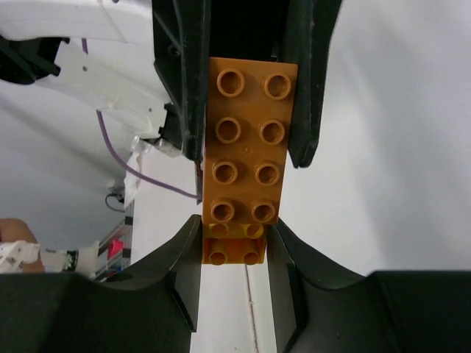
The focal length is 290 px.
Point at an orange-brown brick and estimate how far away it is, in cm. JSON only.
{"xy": [251, 93], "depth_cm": 10.6}
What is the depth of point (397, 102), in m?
0.344
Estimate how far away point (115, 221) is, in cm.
182.2
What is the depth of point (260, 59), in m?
0.158
